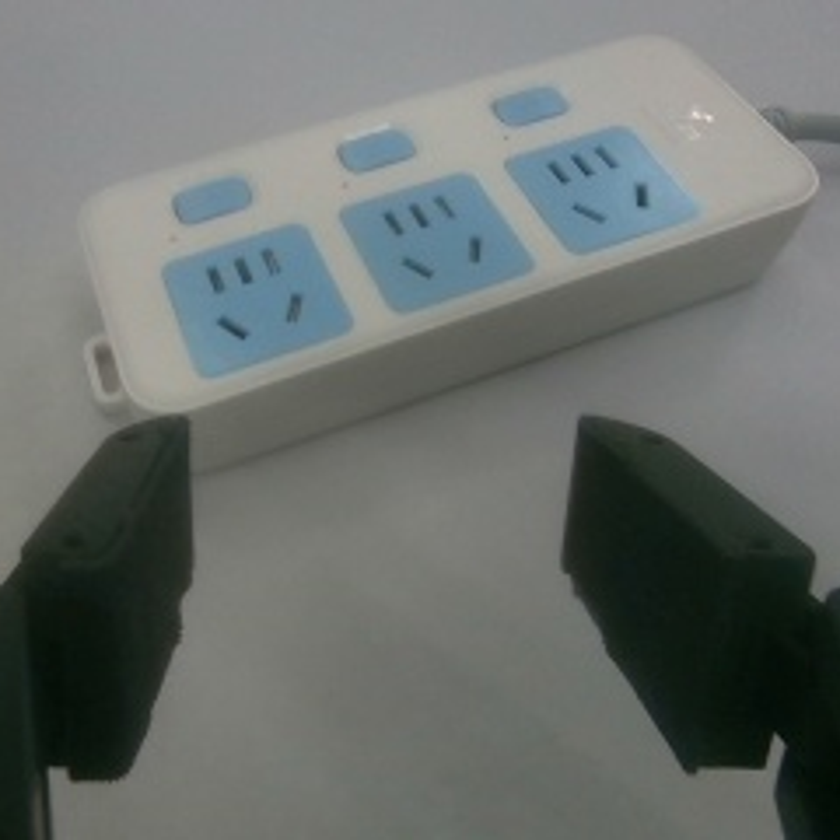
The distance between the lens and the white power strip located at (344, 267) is 16.5 cm.
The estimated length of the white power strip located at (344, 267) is 17.6 cm.
